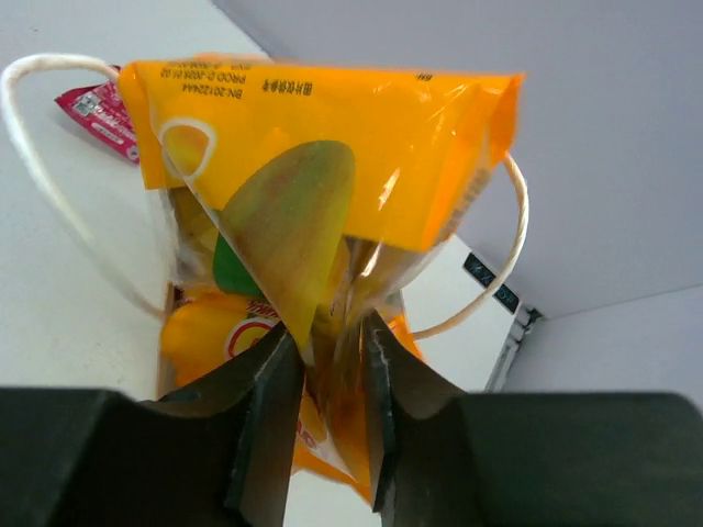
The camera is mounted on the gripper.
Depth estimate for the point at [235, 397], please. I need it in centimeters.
About 7.1cm from the camera.
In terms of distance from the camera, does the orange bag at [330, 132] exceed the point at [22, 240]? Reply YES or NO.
NO
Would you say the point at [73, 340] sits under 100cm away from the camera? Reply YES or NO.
YES
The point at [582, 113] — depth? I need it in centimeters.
I'd say 42.8cm.
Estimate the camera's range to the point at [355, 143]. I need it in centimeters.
Roughly 11.9cm.
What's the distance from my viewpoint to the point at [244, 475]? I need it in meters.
0.067m or so.
